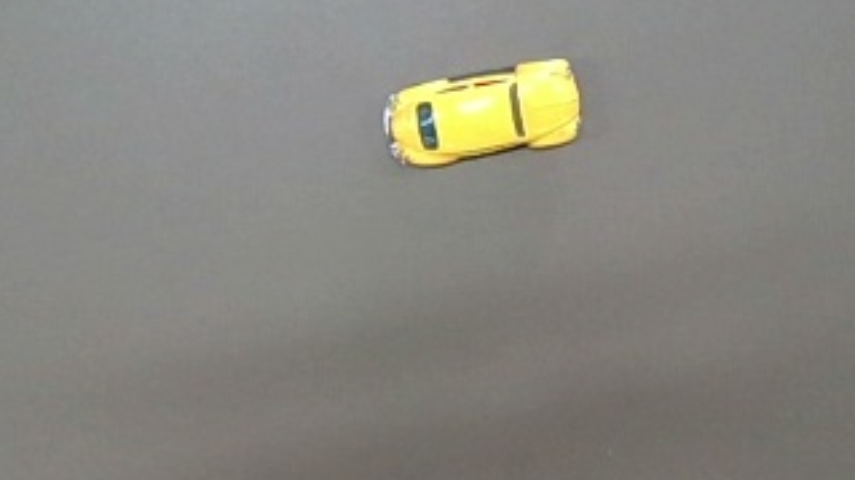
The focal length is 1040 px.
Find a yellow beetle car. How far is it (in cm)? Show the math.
Pixel: (523, 105)
Opposite edges: (384, 130), (577, 98)
Size in the image = √((577 − 384)² + (130 − 98)²) = 196 px
Physical size ≈ 10.9 cm
Distance from the camera = focal length × physical size / size in the image = 1040 × 10.9 / 196 = 57.8 cm
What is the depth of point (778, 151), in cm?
60.0
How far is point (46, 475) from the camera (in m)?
0.647
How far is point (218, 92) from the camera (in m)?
0.598
